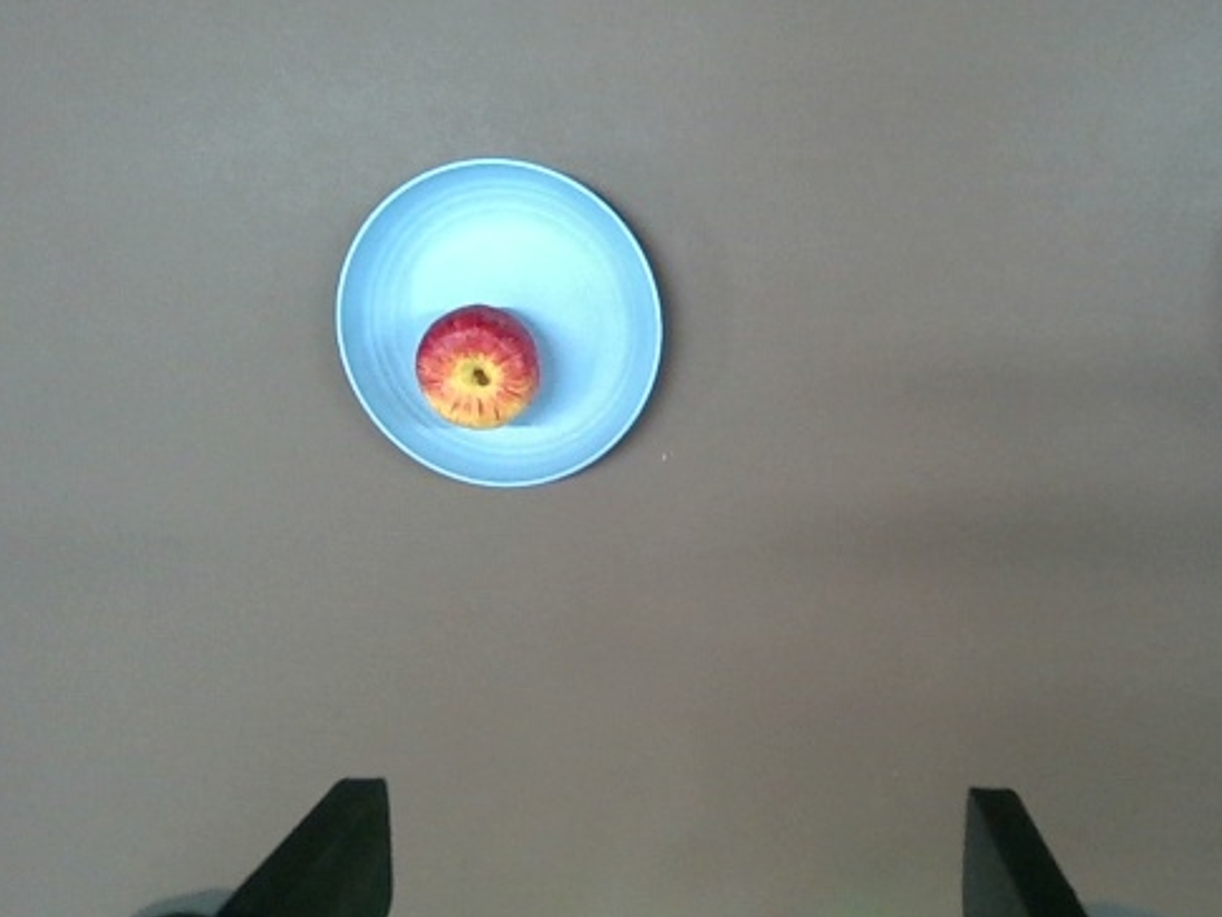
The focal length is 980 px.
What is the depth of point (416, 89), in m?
0.585
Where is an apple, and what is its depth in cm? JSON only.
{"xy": [477, 374], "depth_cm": 56.3}
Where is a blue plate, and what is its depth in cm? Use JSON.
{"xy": [507, 235], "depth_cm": 60.0}
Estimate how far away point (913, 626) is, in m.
0.667
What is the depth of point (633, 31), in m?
0.578
